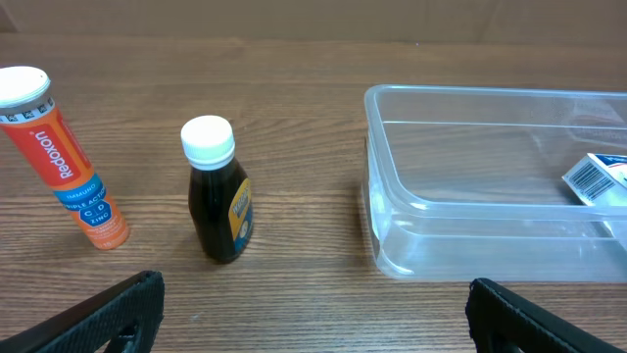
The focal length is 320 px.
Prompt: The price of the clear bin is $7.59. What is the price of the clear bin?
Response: It is $7.59.

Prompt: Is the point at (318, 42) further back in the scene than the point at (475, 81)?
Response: yep

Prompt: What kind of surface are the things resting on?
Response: They are resting on a brown surface with a wood-grain look.

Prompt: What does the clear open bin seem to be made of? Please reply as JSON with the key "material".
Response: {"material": "clear plastic"}

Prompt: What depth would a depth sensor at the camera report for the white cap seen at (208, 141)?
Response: The camera sees the white cap seen at (208, 141) at a depth of 17.9 centimeters.

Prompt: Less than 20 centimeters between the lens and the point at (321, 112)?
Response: nope

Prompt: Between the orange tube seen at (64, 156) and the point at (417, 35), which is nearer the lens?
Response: Of the point at (417, 35) and the orange tube seen at (64, 156), the camera is closer to the orange tube seen at (64, 156).

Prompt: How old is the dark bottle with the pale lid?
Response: I can't tell the bottle's age from a photo.

